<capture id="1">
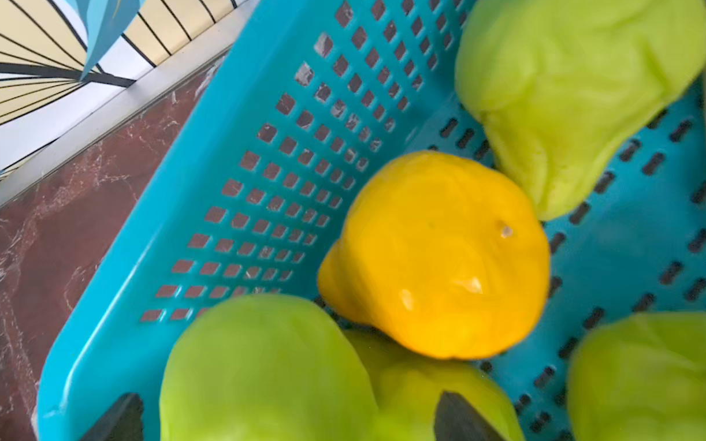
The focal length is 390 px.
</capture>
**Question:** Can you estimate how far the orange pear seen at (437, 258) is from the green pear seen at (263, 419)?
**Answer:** 6.8 centimeters

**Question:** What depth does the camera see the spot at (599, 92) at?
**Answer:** 13.2 centimeters

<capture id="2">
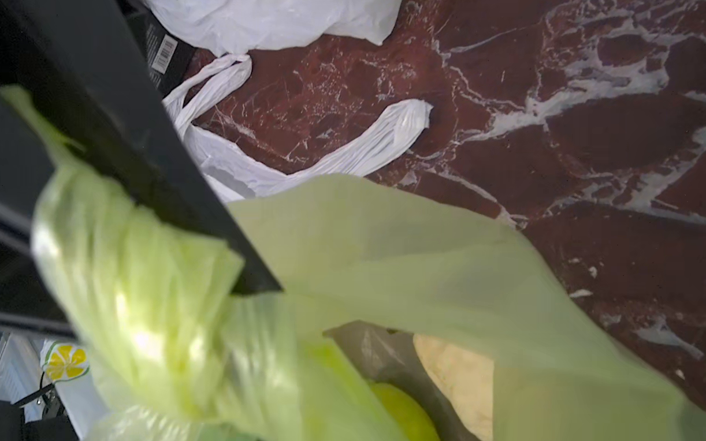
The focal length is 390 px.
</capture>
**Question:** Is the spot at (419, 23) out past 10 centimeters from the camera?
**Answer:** yes

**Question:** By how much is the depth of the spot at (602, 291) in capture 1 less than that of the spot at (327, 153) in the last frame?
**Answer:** 17.3 centimeters

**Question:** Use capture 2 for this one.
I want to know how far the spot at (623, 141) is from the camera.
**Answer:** 26.3 centimeters

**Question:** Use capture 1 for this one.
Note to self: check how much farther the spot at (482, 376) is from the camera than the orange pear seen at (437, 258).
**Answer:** 2.7 centimeters

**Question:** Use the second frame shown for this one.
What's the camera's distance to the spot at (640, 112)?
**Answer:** 26.1 centimeters

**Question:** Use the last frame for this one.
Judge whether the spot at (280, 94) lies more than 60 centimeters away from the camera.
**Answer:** no

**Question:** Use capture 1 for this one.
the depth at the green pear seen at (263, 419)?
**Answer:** 10.0 centimeters

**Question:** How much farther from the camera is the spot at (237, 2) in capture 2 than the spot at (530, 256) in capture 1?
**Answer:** 18.9 centimeters

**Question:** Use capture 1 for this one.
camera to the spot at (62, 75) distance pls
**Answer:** 22.9 centimeters

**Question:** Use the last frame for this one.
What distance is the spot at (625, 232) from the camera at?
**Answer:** 25.5 centimeters

